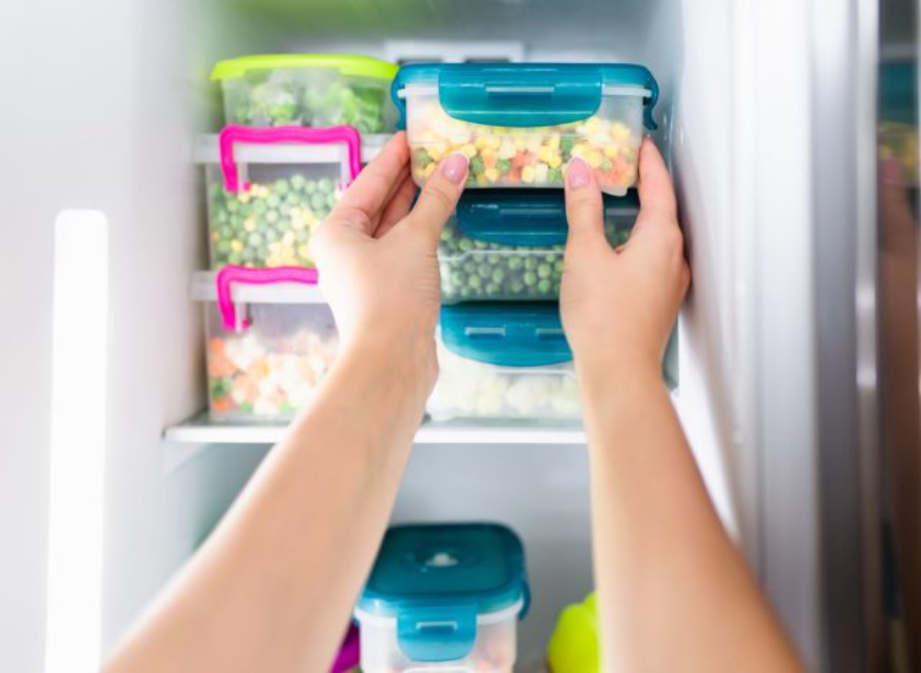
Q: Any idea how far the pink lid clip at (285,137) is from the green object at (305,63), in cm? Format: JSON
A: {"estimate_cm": 5.1}
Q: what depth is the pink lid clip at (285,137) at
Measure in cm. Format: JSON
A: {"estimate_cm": 81.4}
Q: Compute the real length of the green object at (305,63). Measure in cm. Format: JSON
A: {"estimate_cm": 12.1}
